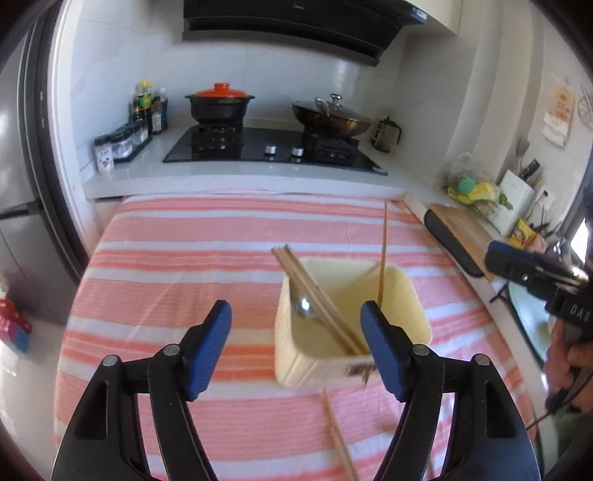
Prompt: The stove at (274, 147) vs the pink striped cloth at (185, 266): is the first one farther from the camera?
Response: Yes

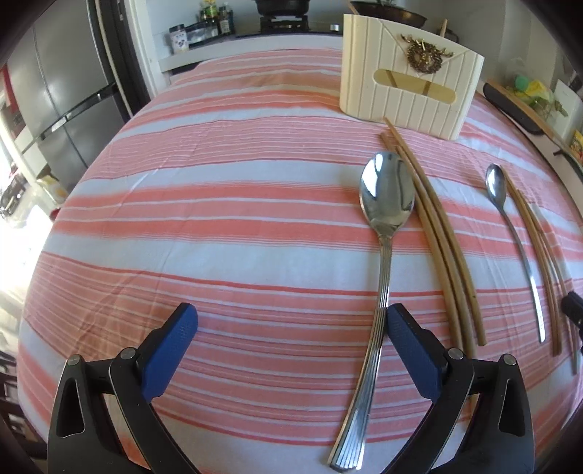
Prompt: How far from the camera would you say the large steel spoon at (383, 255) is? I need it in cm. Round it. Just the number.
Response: 13

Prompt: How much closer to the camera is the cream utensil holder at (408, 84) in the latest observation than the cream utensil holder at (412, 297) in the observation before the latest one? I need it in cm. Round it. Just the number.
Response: 8

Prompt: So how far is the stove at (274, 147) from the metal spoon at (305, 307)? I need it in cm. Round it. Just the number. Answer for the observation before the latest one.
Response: 56

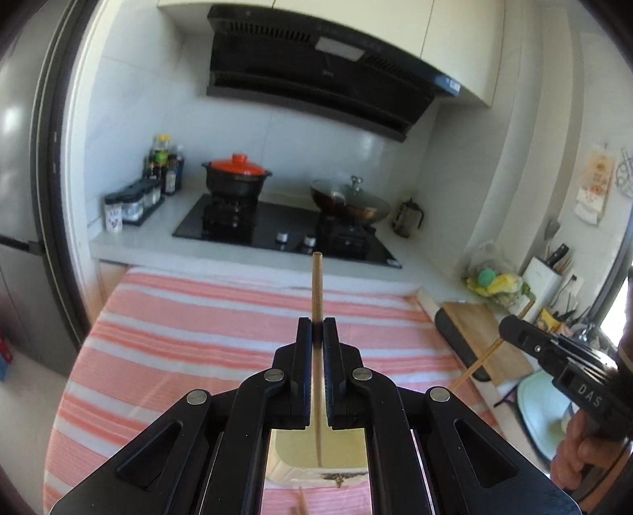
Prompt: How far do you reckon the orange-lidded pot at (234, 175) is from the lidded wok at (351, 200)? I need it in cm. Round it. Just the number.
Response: 38

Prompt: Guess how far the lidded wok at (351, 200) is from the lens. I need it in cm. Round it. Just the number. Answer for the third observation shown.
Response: 80

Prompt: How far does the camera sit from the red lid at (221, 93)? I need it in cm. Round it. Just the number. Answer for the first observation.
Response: 61

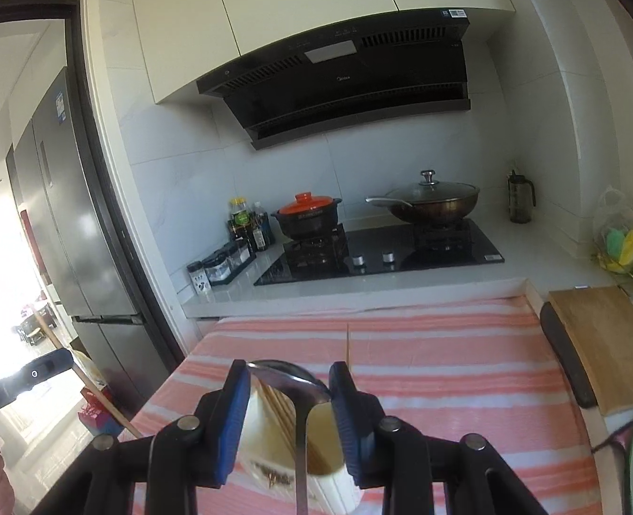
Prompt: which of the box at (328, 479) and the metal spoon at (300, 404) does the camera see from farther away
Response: box

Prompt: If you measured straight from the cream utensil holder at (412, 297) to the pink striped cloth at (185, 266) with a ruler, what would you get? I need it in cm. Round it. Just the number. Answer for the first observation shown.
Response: 36

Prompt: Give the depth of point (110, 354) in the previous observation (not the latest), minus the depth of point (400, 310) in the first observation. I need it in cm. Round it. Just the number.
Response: 5

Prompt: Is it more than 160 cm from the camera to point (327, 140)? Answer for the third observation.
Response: No

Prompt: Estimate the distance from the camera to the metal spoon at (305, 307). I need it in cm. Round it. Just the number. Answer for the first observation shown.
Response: 26

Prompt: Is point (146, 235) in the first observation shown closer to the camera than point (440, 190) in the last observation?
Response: Yes

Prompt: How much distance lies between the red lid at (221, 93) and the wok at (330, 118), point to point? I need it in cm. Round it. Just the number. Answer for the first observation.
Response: 37

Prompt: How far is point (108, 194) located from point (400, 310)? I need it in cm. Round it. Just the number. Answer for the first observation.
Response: 73

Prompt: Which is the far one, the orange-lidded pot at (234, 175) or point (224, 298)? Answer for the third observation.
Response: orange-lidded pot at (234, 175)

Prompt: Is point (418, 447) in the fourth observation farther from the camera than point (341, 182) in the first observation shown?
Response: No

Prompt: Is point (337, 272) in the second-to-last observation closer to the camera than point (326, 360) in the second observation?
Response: No

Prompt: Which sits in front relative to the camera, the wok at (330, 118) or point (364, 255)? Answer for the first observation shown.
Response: point (364, 255)

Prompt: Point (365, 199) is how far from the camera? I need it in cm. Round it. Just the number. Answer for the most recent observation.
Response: 120

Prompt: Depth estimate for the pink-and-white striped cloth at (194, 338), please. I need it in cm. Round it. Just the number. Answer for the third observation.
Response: 43

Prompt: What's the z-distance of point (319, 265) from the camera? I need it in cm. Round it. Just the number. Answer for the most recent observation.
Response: 93

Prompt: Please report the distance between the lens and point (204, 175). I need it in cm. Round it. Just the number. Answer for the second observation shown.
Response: 17

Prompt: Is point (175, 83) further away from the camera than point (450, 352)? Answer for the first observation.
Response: Yes

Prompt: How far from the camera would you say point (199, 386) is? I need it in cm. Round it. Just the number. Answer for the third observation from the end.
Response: 9

